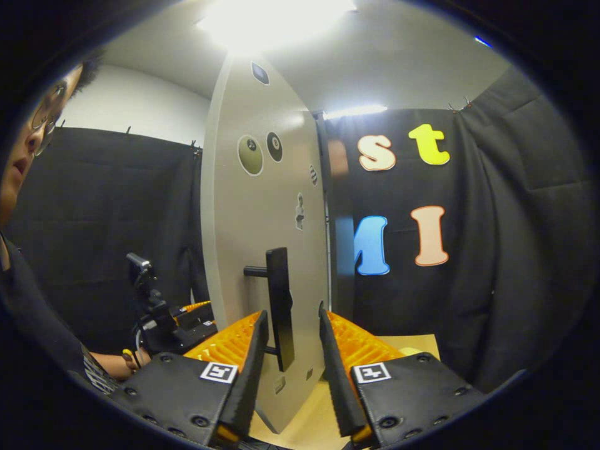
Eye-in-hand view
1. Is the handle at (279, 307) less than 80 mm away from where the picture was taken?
no
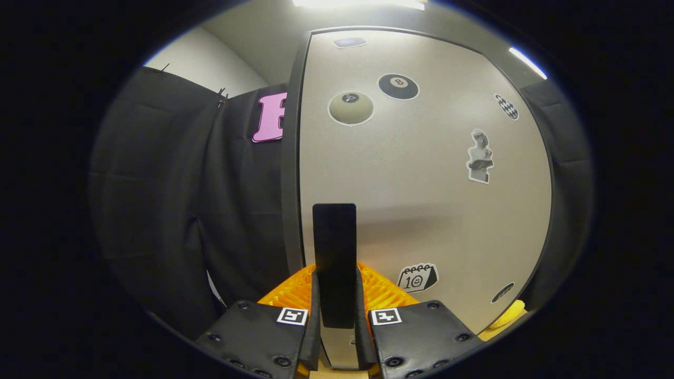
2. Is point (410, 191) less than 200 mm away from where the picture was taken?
yes
